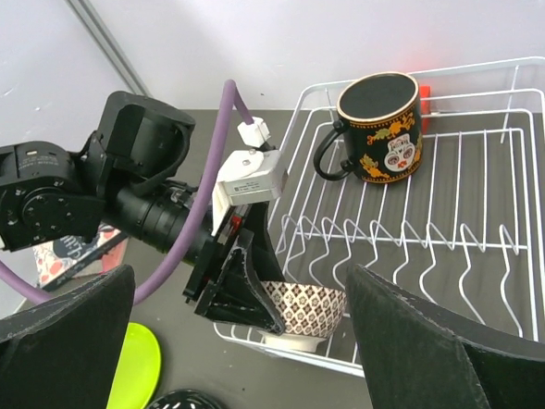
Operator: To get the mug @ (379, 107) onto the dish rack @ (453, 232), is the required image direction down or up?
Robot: down
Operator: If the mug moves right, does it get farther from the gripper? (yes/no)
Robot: Yes.
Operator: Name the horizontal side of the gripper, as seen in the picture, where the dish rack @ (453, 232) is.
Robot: right
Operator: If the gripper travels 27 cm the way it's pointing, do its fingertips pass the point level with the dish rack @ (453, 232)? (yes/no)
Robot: Yes.
